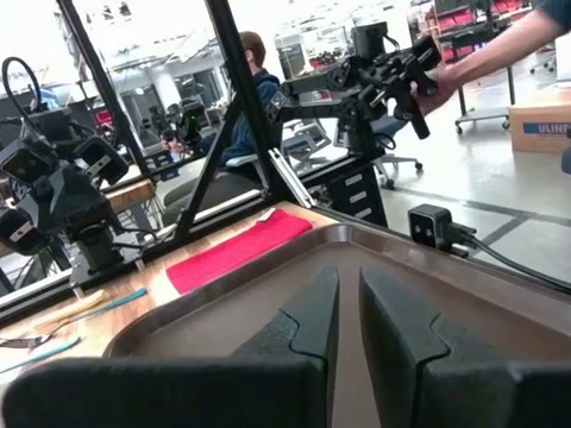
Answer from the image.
Operator: what's the real distance the point at (479, 153) to the point at (249, 278)
Robot: 3.32 m
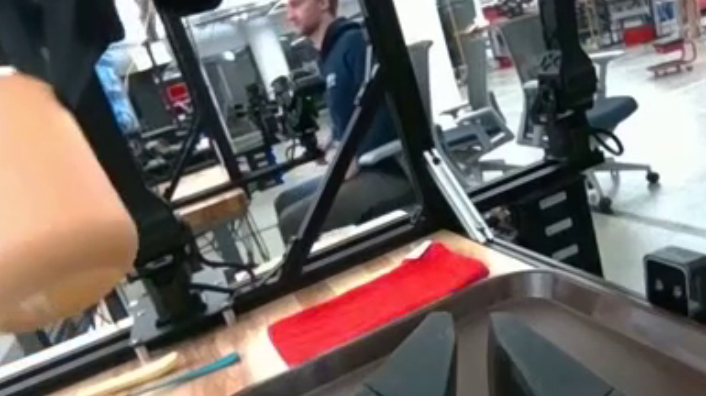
Operator: what's the real distance the point at (241, 178) to the point at (55, 52)
Robot: 1.78 m
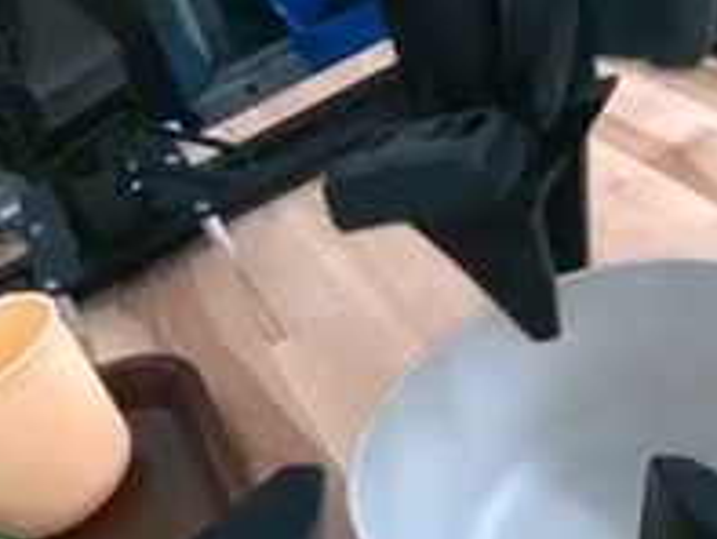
Operator: what's the real distance the point at (220, 220) to the point at (402, 336)
Robot: 0.24 m
